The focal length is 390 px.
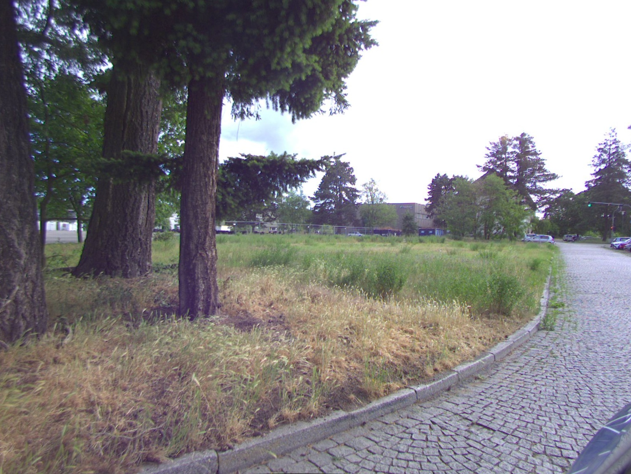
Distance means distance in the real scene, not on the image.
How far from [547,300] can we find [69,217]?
10472mm

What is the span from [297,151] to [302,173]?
32 centimetres

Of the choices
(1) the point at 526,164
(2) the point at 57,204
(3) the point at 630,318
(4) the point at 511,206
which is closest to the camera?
(3) the point at 630,318

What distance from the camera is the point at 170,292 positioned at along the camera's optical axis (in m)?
5.33

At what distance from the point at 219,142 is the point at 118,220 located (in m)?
2.71

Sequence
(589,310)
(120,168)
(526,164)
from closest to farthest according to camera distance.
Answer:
1. (120,168)
2. (589,310)
3. (526,164)

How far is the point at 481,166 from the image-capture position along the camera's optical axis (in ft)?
265

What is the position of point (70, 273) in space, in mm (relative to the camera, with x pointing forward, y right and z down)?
(5206, -3336, 479)

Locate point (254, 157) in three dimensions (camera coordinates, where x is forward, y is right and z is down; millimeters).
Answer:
(5460, -857, -1070)

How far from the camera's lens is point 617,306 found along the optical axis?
8.84 metres

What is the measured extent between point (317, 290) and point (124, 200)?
11.6ft

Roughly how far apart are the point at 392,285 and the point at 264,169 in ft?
15.4

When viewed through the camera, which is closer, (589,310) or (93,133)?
(93,133)

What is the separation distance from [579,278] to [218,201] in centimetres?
1406

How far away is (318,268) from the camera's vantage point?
9.50m

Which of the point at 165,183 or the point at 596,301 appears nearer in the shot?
the point at 165,183

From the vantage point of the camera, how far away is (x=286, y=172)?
5556 mm

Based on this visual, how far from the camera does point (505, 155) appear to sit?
7592 cm

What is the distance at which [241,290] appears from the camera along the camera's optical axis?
599 centimetres

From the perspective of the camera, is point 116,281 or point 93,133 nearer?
point 116,281

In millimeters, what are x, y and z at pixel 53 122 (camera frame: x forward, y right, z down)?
(7488, -5165, -2169)

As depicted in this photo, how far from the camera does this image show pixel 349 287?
8.64m

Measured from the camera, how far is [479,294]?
6.77 m
